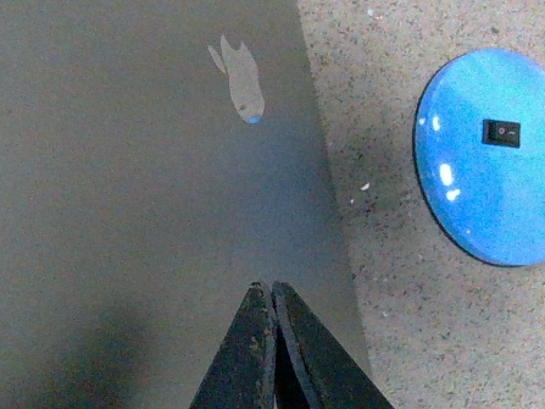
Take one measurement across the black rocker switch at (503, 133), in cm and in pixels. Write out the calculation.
Physical span ≈ 2.1 cm
Edge pixels: (483, 133), (520, 133)
Span in the image = 520 - 483 = 37 px
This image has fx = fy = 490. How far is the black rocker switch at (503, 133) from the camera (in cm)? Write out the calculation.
Depth = focal length · physical span / span in the image = 490 · 2.1 / 37 = 27.8 cm
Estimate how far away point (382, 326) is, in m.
0.265
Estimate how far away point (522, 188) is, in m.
0.285
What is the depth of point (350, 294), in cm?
25.4
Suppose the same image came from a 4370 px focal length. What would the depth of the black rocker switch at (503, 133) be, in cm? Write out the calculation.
Depth = focal length · physical span / span in the image = 4370 · 2.1 / 37 = 248.0 cm
